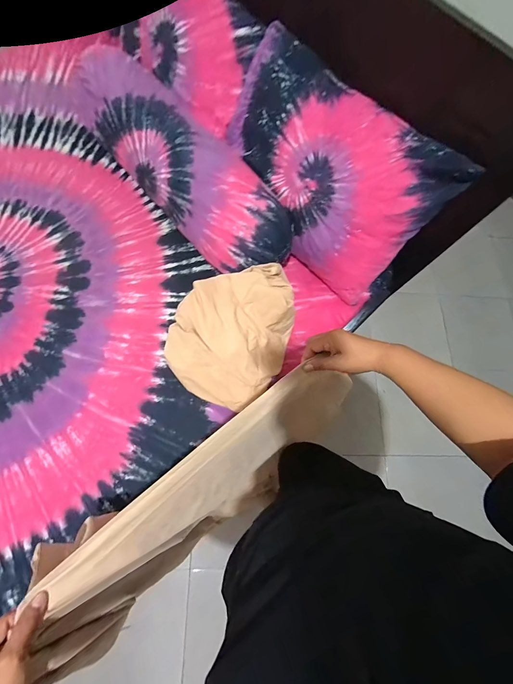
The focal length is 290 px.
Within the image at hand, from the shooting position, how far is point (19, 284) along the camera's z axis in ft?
2.792

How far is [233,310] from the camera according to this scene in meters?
0.750

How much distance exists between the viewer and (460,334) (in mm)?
1796

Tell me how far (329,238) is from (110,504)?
0.866 metres

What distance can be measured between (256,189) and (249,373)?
468mm

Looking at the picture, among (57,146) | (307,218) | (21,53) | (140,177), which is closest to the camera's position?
(307,218)

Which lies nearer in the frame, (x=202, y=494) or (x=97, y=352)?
(x=202, y=494)

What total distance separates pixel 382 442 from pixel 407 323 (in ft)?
1.868

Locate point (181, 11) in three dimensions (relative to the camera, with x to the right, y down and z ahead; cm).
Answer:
(-21.4, -94.6, 83.1)

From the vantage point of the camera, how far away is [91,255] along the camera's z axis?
2.941 feet

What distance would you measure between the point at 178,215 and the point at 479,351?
1.832 meters

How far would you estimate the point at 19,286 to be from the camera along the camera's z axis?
84.9 centimetres

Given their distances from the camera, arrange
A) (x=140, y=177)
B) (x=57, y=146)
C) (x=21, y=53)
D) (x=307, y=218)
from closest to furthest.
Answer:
(x=307, y=218) → (x=140, y=177) → (x=57, y=146) → (x=21, y=53)

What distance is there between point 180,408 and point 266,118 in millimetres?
814

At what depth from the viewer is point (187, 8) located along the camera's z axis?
82.3 centimetres

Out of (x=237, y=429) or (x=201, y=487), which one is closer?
(x=237, y=429)

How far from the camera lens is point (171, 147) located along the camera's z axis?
0.779 metres

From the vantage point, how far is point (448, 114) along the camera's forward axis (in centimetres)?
69.3

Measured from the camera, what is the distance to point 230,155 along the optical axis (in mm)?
767

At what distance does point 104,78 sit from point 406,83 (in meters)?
0.841

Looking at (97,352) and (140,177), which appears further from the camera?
(140,177)

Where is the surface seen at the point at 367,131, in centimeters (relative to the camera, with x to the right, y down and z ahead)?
(26.6, -50.5, 69.7)

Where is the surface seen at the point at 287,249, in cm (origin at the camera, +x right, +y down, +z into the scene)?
(8.5, -25.6, 80.7)
